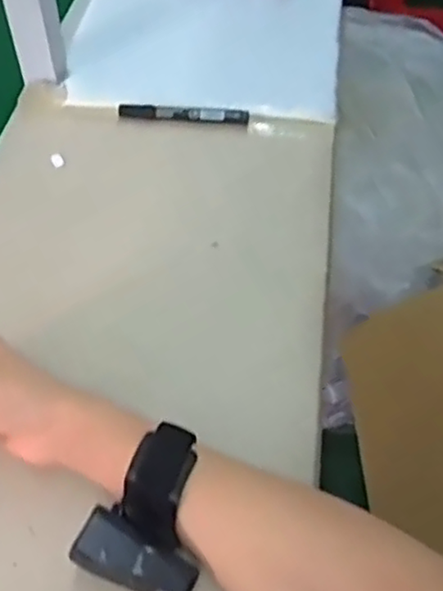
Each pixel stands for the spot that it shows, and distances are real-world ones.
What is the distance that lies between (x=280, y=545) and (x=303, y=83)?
1.617 ft

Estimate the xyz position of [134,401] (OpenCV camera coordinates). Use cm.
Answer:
(-9.4, 11.2, 71.7)

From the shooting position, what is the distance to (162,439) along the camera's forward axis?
0.413m

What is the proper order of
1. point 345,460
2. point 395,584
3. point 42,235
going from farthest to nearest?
point 345,460
point 42,235
point 395,584

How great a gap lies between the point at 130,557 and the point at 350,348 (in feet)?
2.002

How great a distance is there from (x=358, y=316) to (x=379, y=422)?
0.177 metres

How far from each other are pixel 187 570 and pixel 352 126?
3.103 feet

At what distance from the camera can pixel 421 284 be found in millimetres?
1018

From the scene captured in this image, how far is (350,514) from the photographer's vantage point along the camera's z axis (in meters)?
0.400

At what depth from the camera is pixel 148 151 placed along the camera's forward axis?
67.1 centimetres

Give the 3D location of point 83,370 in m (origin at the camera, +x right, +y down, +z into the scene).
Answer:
(-0.149, 0.079, 0.706)

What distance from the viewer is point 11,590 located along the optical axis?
422mm

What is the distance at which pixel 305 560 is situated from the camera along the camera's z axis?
387mm

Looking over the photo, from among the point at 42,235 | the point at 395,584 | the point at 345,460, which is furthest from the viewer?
the point at 345,460

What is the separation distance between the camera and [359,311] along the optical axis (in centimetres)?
102.7

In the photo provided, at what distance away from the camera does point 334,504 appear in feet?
1.324

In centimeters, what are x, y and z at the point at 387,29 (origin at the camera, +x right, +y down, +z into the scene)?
(28.1, -45.0, 108.5)

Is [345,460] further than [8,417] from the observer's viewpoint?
Yes

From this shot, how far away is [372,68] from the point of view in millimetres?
1123

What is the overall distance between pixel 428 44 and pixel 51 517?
937 mm

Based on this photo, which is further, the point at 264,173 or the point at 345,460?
the point at 345,460

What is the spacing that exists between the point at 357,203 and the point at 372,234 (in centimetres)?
5.2

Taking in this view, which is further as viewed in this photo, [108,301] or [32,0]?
[108,301]
